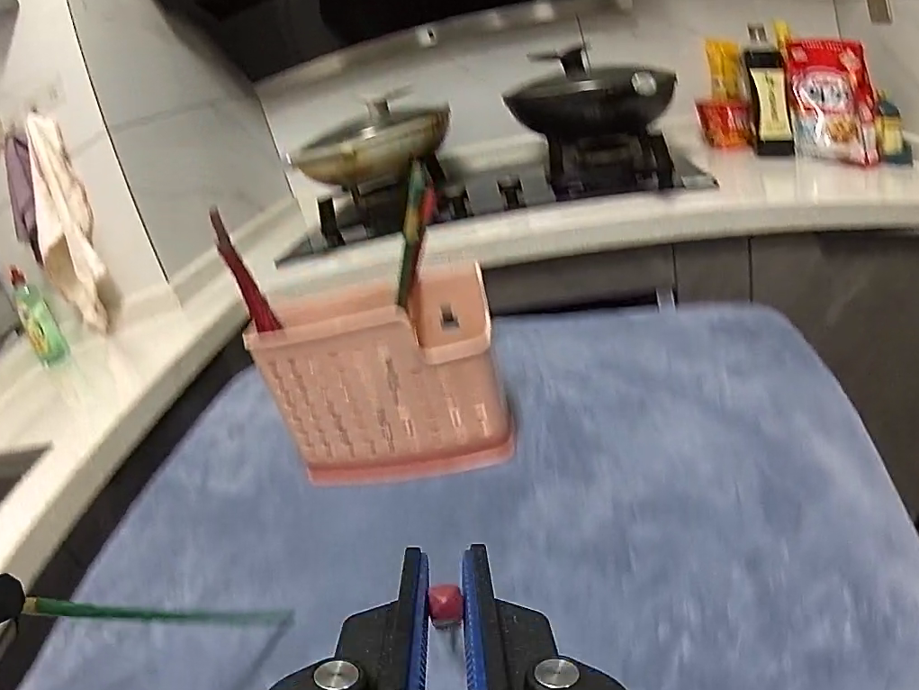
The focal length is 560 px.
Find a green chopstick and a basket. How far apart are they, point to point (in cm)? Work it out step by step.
Green chopstick: pixel (241, 618), depth ≈ 37.5 cm
Basket: pixel (376, 398), depth ≈ 42.7 cm
Difference across the image ≈ 19.0 cm
Depth difference = 42.7 - 37.5 = 5.2 cm
Straight-line distance = √(difference across the image² + depth difference²) = √(19.0² + 5.2²) = 19.7 cm
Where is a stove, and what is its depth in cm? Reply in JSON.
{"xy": [601, 167], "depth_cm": 89.8}
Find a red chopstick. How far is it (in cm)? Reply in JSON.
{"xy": [261, 313], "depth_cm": 44.0}
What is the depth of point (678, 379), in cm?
48.1
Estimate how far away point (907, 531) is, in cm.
27.9
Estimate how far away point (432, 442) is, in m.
0.45
